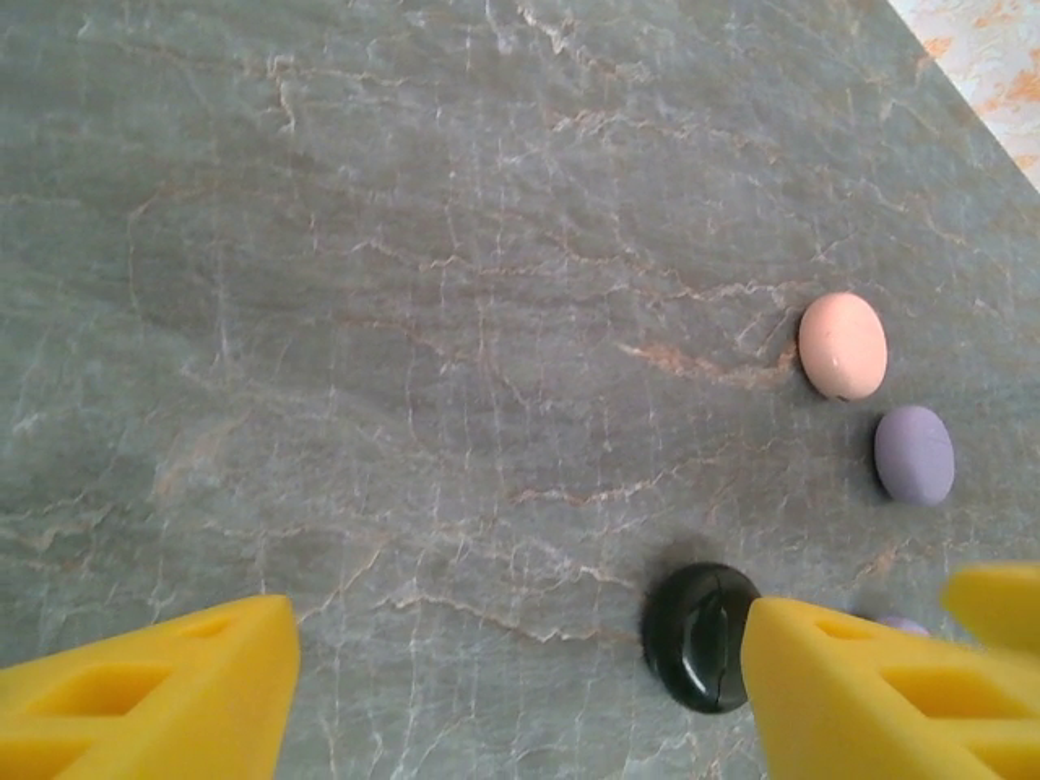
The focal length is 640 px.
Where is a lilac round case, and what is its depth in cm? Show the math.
Pixel: (914, 454)
Edge pixels: (914, 405), (914, 504)
Size in the image = 504 - 405 = 99 px
Real size ≈ 4.8 cm
Distance = focal length · real size / size in the image = 640 · 4.8 / 99 = 31.0 cm
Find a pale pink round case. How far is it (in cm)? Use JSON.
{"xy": [842, 345], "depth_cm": 27.6}
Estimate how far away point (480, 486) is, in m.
0.19
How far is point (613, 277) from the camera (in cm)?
23.3
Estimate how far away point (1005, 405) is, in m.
0.41
